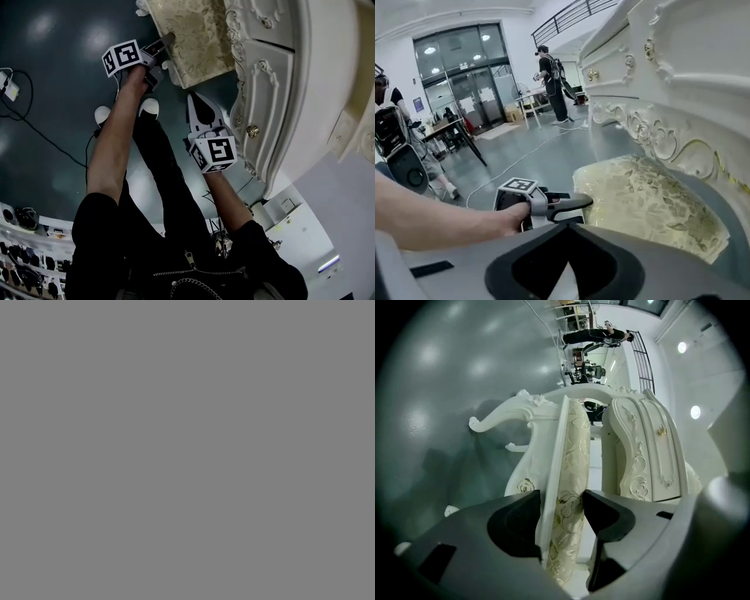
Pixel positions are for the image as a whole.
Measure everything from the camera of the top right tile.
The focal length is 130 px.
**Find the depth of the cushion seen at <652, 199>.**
It's 9 in away.

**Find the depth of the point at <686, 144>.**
It's 4 in away.

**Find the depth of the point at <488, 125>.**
It's 193 in away.

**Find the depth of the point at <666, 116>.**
It's 5 in away.

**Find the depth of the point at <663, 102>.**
It's 5 in away.

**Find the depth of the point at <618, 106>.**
It's 10 in away.

